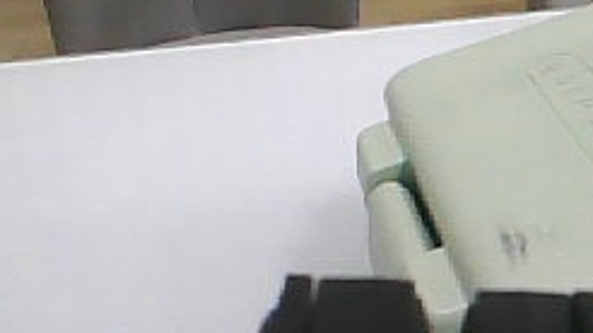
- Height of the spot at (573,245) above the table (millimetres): 107
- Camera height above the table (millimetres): 336
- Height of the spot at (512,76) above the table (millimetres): 112
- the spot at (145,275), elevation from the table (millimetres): 0
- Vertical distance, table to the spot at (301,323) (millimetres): 276
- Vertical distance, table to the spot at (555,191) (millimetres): 108
